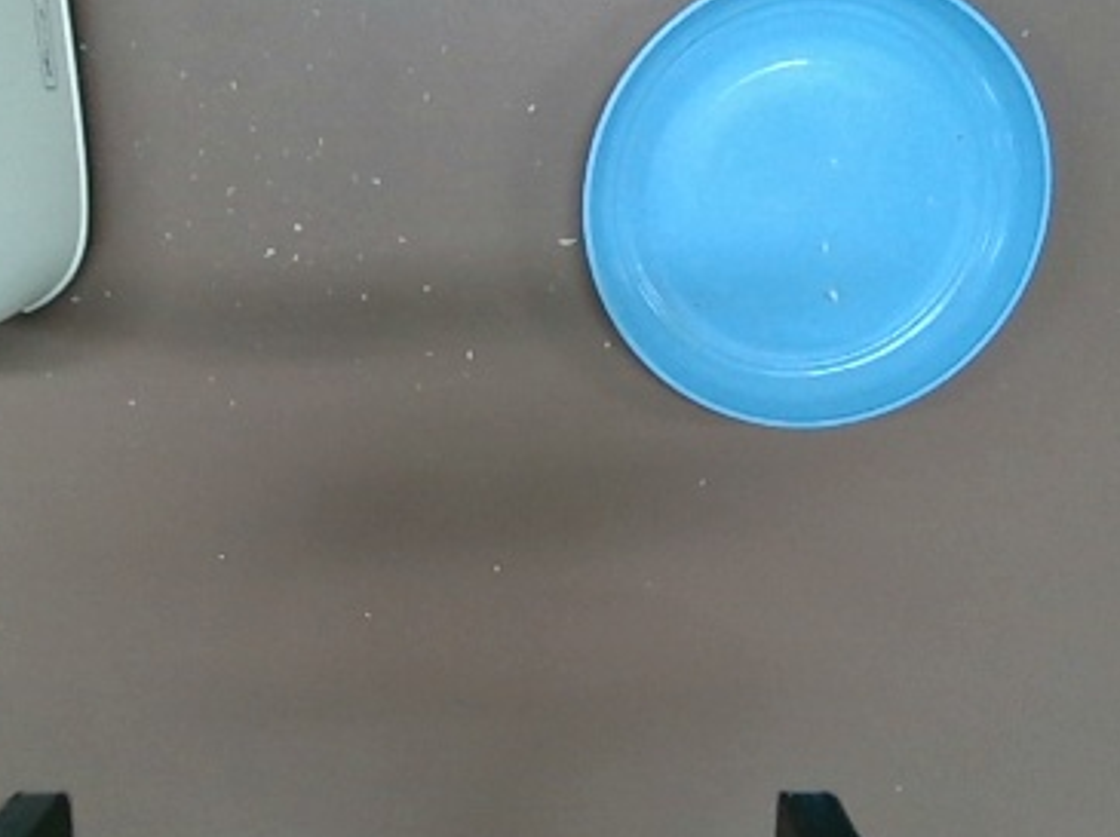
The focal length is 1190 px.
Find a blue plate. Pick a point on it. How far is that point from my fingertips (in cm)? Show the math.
Where the fingertips would meet: pixel (430, 818), depth ≈ 16.4 cm
Blue plate: pixel (817, 188), depth ≈ 51.9 cm
Ahead = object depth - fingertip depth = 51.9 - 16.4 = 35.5 cm
Right of the fingertips ≈ 14.7 cm
Down from the fingertips ≈ -14.1 cm
Straight-line distance = √(ahead² + right² + down²) = √(35.5² + 14.7² + (-14.1)²) = 40.9 cm
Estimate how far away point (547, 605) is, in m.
0.58
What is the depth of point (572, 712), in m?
0.60
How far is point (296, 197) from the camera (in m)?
0.53
